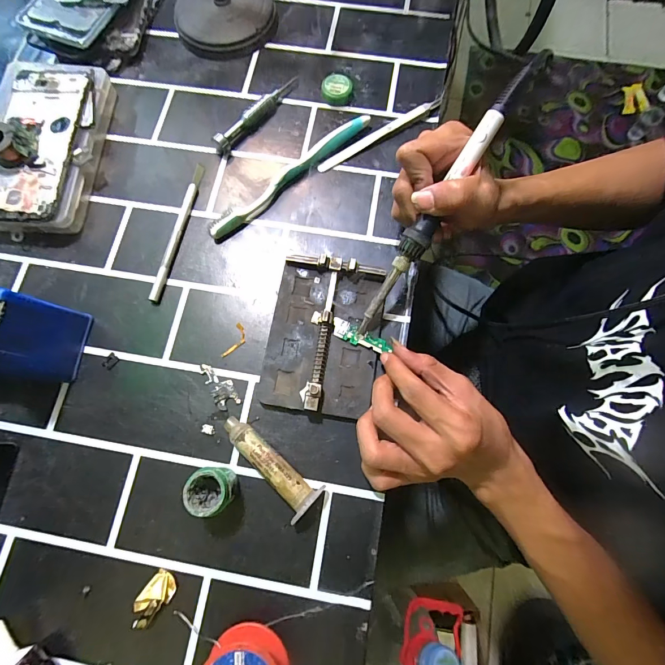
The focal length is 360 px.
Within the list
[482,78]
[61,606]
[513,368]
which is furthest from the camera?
[482,78]

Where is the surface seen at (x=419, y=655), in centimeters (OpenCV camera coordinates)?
(13.1, 48.3, 54.3)

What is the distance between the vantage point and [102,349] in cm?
30.4

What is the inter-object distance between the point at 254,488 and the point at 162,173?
302 millimetres

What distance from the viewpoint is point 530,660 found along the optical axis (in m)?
0.821

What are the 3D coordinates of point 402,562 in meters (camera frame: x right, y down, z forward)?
(0.091, 0.298, 0.469)

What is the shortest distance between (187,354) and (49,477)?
0.447ft

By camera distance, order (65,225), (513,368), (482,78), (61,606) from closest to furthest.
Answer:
(61,606), (65,225), (513,368), (482,78)

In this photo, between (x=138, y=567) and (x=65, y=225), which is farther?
(x=65, y=225)

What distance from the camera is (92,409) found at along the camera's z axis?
11.49 inches

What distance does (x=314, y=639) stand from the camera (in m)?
0.246

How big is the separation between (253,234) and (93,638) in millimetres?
322

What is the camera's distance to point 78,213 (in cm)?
33.0

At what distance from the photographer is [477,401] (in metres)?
0.271

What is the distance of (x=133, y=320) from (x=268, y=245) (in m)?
0.133

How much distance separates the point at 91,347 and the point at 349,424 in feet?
0.738

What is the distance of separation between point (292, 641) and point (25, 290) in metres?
0.356

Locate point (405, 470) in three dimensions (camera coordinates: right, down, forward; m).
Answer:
(0.050, 0.096, 0.252)

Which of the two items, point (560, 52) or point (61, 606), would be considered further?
point (560, 52)

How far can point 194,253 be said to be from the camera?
1.077 feet

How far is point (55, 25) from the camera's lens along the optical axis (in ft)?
1.161

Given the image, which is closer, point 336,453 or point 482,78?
point 336,453

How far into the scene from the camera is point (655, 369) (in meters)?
0.223
